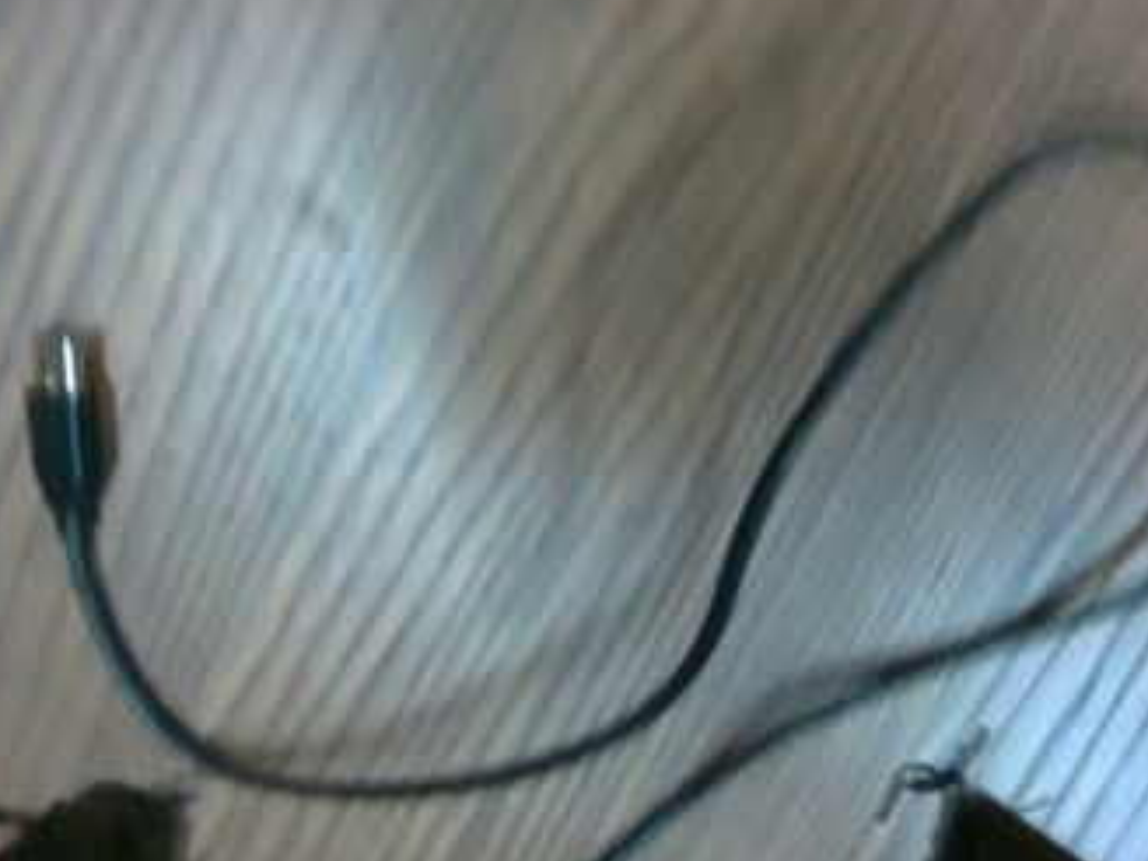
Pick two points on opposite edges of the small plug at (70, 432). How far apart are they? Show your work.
Real span ≈ 4.4 cm
Opposite edges: (70, 323), (70, 512)
Span in pixels = 512 − 323 = 189 px
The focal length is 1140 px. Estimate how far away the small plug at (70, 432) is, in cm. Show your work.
Distance from the camera = focal length × real span ÷ span in pixels = 1140 × 4.4 ÷ 189 = 26.5 cm
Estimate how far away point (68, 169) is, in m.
0.255
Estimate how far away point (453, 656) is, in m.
0.277
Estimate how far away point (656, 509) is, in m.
0.272
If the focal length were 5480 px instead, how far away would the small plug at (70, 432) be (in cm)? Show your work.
Distance from the camera = focal length × real span ÷ span in pixels = 5480 × 4.4 ÷ 189 = 127.6 cm
